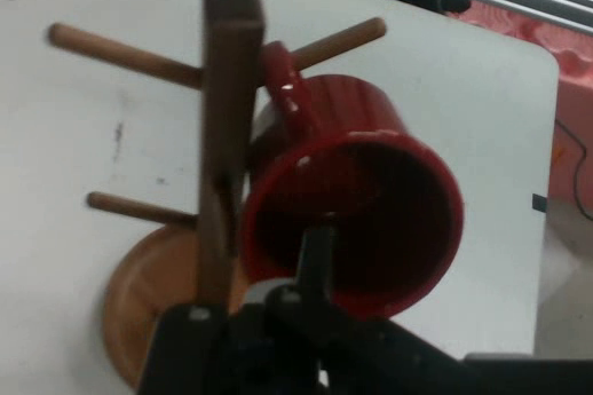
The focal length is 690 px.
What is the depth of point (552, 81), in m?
0.746
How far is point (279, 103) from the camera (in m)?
0.296
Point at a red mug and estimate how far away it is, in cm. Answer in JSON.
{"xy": [337, 160], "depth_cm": 38.7}
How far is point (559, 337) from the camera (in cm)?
120.5
